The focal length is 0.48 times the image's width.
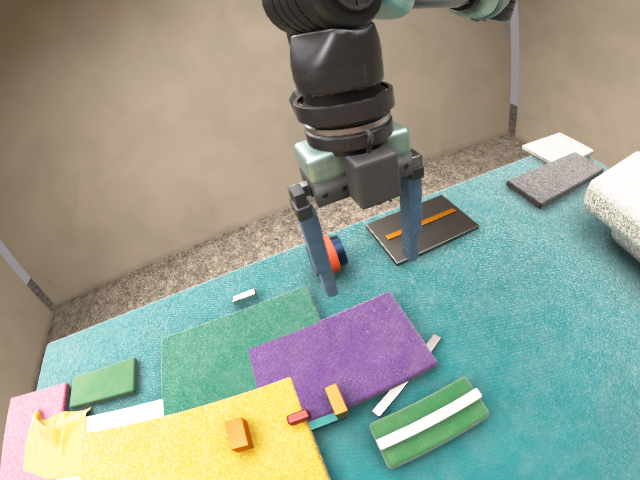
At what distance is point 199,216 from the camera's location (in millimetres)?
2089

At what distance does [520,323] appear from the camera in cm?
47.7

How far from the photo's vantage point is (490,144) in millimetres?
2489

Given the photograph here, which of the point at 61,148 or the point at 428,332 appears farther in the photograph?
the point at 61,148

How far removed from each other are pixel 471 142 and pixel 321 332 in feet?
8.630

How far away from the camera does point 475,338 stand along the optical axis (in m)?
0.484

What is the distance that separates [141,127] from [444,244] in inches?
71.11

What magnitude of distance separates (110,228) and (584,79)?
3697 mm

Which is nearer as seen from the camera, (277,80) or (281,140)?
(277,80)

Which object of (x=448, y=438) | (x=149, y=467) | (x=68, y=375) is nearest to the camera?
(x=448, y=438)

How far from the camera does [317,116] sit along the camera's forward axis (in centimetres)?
17.9

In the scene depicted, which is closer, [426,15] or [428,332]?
[428,332]

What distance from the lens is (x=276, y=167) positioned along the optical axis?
2.080 meters

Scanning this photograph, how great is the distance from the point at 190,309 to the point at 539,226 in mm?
883

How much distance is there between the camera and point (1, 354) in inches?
46.79

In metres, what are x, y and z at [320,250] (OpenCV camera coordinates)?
(0.000, 0.009, 0.258)

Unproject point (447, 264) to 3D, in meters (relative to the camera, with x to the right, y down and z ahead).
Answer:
(0.275, 0.053, 0.627)

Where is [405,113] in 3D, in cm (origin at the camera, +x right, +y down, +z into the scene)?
(64.7, -95.7, 214.5)

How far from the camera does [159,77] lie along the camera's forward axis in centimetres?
146.8

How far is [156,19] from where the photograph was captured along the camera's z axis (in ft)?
4.127

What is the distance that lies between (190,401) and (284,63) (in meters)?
1.829

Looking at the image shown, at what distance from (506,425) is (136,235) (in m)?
2.324

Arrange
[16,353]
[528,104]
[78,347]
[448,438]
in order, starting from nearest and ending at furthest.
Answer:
[448,438], [78,347], [16,353], [528,104]
